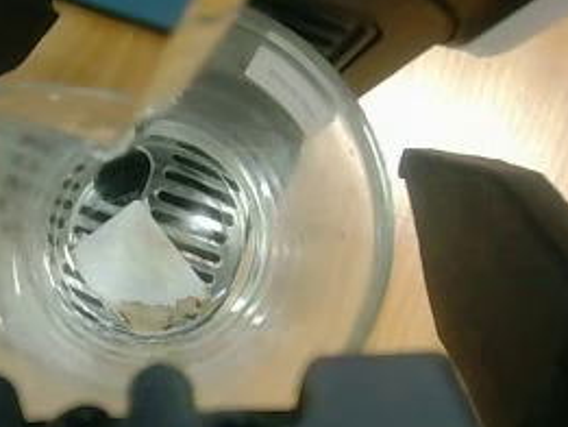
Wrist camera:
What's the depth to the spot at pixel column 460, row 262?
About 11.0 cm
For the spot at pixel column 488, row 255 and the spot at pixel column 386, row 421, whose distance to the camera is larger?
The spot at pixel column 488, row 255
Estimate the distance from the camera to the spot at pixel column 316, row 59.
About 10.5 cm
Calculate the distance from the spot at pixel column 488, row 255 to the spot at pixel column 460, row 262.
About 0.8 cm
